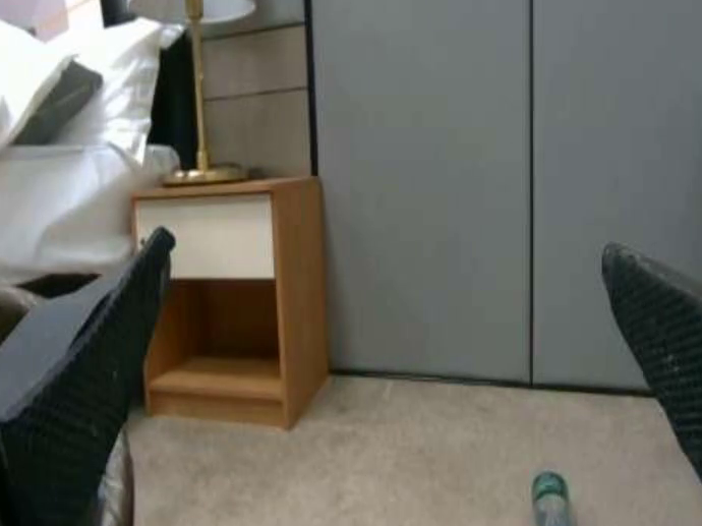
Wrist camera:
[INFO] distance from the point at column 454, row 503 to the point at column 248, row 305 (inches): 31.1
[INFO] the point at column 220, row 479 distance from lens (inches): 38.6
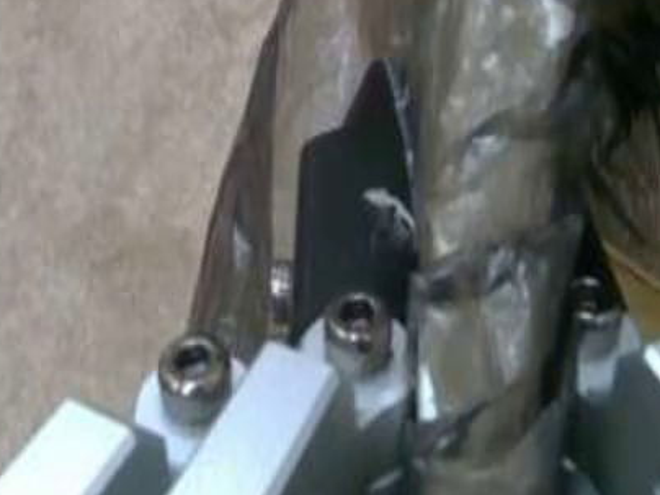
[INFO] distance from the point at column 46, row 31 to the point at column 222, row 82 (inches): 5.9
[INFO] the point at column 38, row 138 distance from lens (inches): 22.3
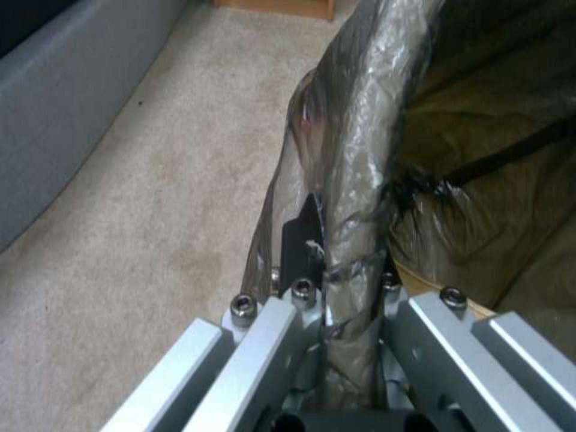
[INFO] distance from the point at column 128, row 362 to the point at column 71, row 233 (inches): 9.4
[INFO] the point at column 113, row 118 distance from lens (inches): 26.7
